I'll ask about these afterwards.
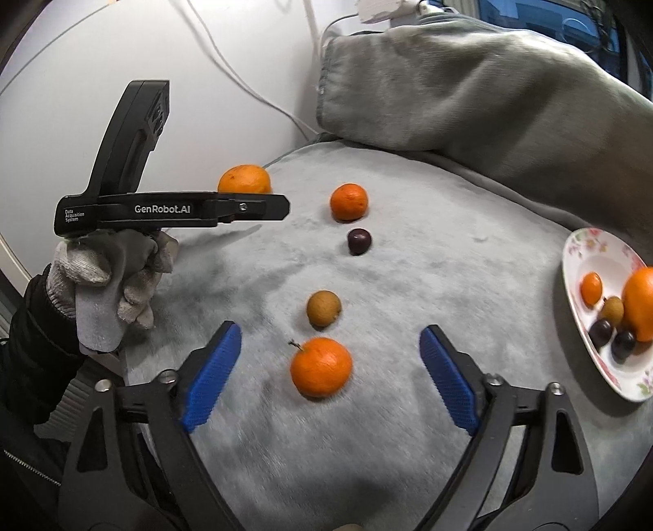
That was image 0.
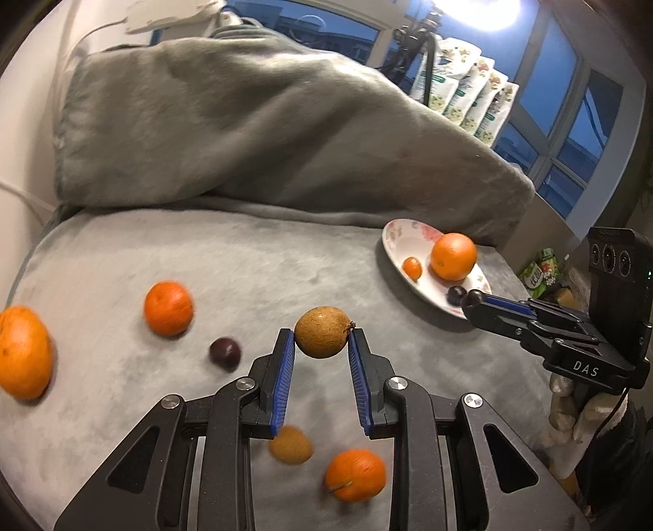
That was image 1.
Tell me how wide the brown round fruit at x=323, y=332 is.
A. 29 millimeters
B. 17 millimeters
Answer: A.
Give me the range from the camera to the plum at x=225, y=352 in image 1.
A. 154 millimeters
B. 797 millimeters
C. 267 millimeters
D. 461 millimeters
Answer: A.
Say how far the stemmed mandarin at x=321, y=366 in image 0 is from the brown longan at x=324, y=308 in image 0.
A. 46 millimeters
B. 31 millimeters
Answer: A.
